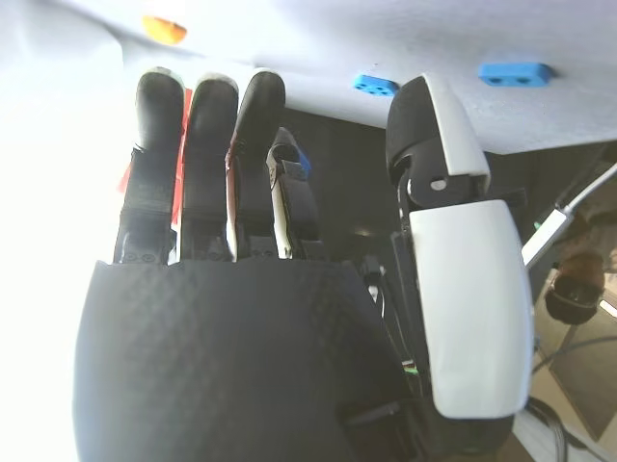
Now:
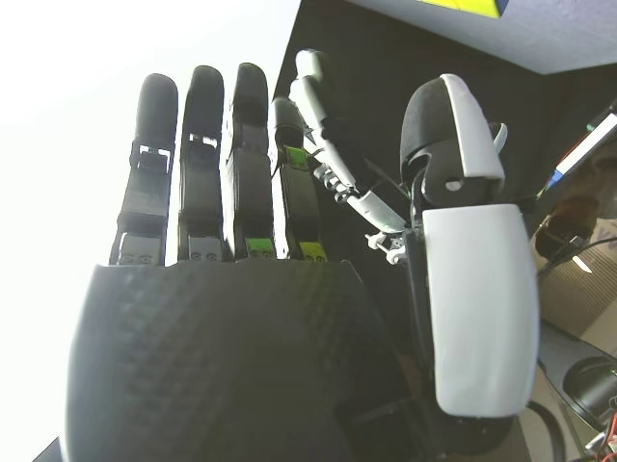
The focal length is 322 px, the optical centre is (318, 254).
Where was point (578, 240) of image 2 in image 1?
[590, 300]
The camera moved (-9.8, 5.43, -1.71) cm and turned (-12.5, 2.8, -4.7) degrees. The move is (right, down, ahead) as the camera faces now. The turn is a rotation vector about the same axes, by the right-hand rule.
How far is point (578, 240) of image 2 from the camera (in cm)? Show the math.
Same point in image 1: (590, 300)
Lens distortion: too large to triangulate
Depth ~ 141.0 cm
